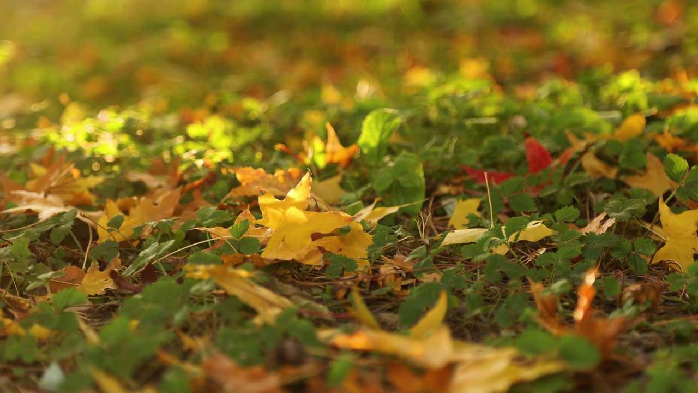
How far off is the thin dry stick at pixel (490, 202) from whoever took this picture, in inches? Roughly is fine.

21 in

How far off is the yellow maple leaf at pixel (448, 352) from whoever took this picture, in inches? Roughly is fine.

15 in

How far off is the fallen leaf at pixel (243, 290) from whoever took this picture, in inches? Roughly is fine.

18 in

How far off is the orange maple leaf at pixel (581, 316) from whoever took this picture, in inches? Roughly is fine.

17 in

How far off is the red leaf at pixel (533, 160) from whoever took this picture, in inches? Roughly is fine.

24 in

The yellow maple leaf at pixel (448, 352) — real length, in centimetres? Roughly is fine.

11 cm

